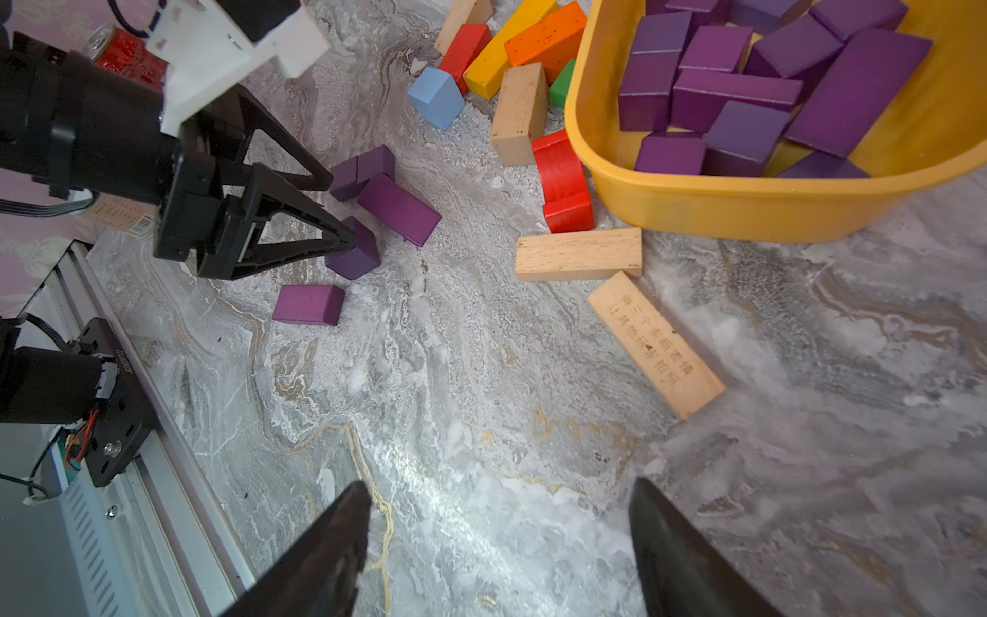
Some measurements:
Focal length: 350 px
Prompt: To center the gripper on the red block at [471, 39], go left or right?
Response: left

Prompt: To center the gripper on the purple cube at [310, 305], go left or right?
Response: left

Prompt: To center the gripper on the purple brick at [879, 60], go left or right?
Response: right

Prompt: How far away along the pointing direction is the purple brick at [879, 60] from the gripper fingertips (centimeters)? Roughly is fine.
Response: roughly 13 cm

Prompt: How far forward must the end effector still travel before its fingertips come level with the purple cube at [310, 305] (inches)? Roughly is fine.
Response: roughly 7 in

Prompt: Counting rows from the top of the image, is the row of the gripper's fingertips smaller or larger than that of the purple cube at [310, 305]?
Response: larger

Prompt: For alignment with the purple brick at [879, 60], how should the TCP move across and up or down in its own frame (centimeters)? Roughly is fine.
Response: right: 18 cm / up: 11 cm

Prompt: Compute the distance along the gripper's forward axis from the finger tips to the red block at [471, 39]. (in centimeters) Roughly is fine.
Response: roughly 31 cm

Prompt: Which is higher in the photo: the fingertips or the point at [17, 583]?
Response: the fingertips

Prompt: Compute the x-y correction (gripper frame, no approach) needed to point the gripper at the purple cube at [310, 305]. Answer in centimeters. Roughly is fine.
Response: left: 15 cm / down: 4 cm

